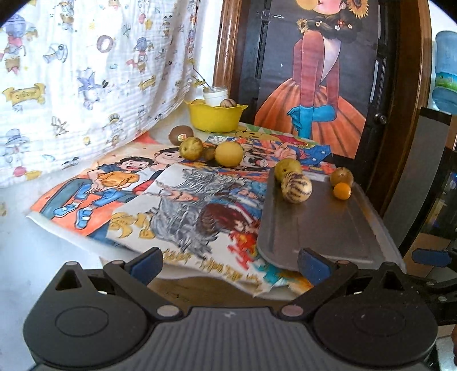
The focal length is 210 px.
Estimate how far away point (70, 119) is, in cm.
23.7
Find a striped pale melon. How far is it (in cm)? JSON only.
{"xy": [296, 188], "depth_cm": 31.5}
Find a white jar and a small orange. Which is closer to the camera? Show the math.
White jar: pixel (216, 96), depth ≈ 62.2 cm
Small orange: pixel (342, 191), depth ≈ 35.5 cm
Depths: 35.5 < 62.2
Closer: small orange
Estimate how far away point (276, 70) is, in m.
0.878
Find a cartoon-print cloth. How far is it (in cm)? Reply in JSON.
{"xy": [86, 80], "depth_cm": 24.0}
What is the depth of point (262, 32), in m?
0.788
